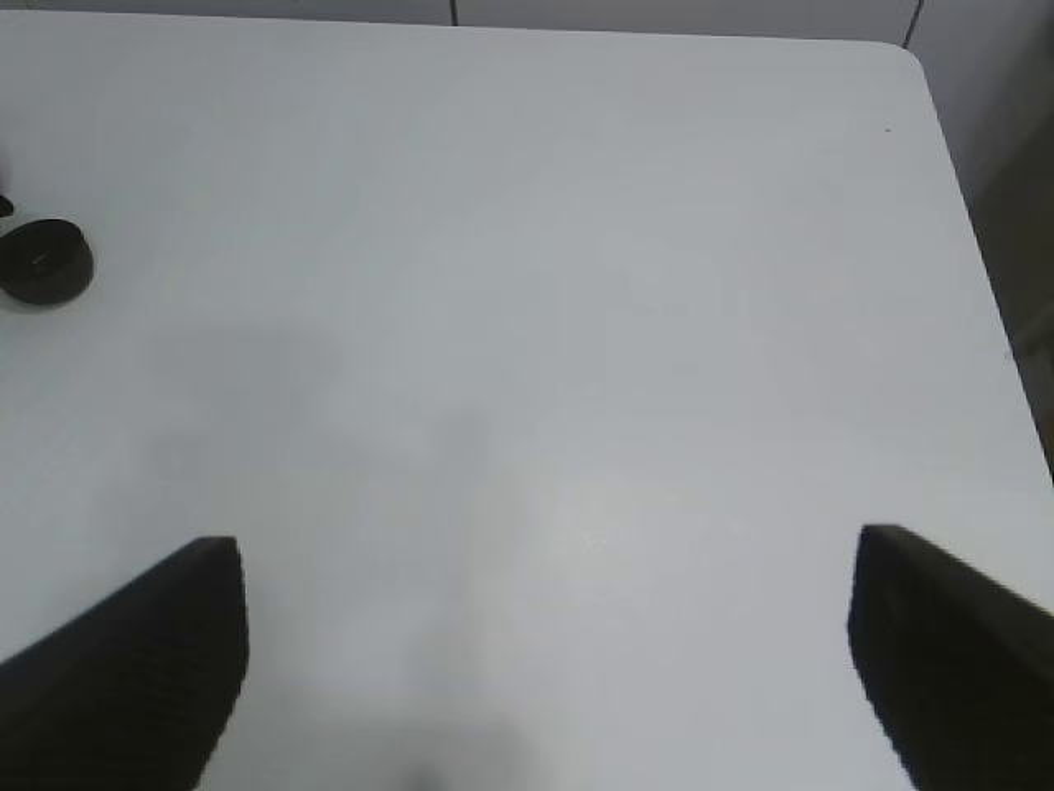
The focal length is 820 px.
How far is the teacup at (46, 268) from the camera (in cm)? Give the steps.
Physical size ≈ 5.8 cm
Endpoints: (46, 219), (46, 307)
Size in the image = 307 - 219 = 88 px
Distance = focal length · physical size / size in the image = 820 · 5.8 / 88 = 54.0 cm
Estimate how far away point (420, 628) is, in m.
0.40
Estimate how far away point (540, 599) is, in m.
0.41
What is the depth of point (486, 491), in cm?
44.3
